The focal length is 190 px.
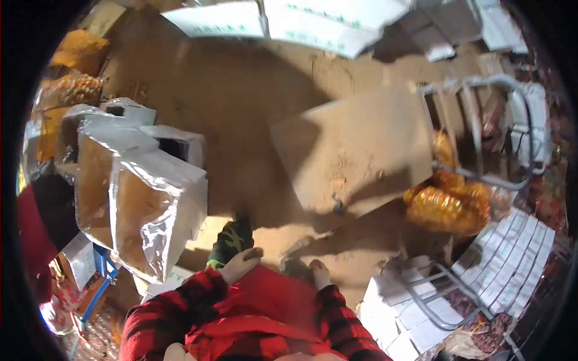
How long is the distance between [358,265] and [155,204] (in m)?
1.327

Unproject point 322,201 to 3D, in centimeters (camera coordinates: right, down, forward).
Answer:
(11.5, 3.2, 85.8)

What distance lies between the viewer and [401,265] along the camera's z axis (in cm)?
110.6

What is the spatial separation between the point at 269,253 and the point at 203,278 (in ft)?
2.517

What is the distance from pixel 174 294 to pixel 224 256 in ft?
0.994

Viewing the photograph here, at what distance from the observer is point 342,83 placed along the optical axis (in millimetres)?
884

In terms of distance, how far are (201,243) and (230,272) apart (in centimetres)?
89.5

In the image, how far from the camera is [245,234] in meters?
0.834

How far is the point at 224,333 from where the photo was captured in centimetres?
17.5

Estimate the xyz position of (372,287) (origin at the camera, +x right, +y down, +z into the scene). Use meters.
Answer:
(0.502, 0.618, 1.048)

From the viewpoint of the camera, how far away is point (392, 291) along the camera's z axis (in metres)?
0.900

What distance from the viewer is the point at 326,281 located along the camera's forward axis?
0.587 m

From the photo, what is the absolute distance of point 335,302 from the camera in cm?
48.3

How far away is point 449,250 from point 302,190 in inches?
72.13

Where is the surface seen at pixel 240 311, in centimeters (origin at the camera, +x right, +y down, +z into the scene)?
(-15.2, 31.2, 40.5)

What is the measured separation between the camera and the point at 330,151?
0.800m

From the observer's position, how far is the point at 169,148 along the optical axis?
0.584 m

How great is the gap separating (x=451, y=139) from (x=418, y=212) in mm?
512
